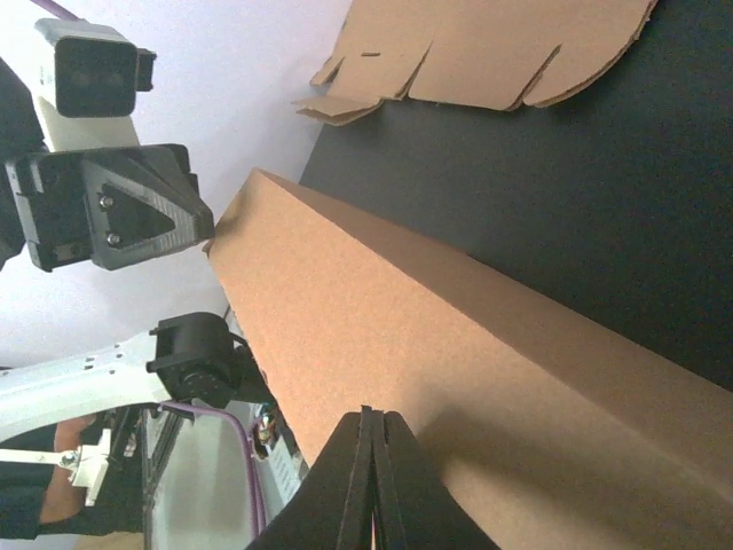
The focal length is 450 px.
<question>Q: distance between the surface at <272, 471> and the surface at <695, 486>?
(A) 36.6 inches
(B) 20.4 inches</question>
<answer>B</answer>
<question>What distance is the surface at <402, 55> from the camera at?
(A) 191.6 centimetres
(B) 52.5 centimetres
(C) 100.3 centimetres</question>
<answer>B</answer>
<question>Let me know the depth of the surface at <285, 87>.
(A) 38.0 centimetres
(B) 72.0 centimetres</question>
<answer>B</answer>
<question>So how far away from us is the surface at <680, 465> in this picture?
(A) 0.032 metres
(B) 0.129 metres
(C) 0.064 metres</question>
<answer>C</answer>
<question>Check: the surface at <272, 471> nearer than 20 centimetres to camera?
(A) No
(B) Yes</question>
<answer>A</answer>
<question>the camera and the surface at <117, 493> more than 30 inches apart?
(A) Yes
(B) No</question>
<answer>A</answer>
